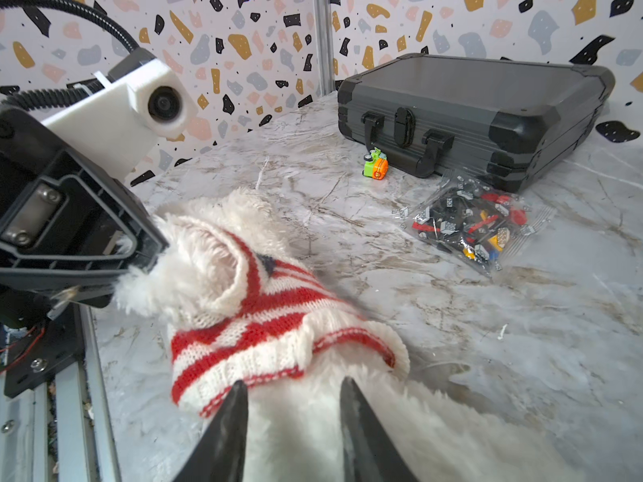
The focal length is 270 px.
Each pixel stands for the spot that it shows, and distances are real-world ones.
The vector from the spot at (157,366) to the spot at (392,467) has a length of 27.3 centimetres.
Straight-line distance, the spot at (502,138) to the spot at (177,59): 61.7 centimetres.
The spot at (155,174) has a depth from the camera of 60.8 centimetres.
